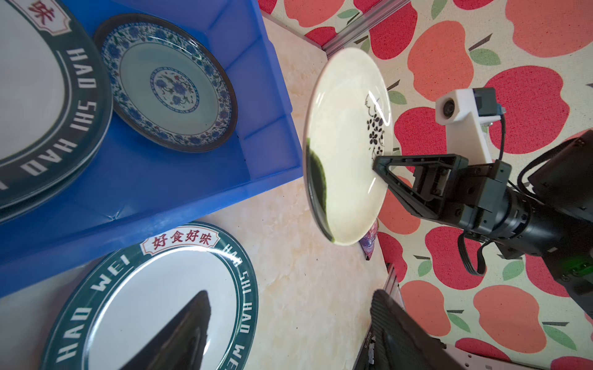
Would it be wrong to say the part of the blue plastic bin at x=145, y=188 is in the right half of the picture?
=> yes
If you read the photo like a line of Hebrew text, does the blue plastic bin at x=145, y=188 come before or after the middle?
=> after
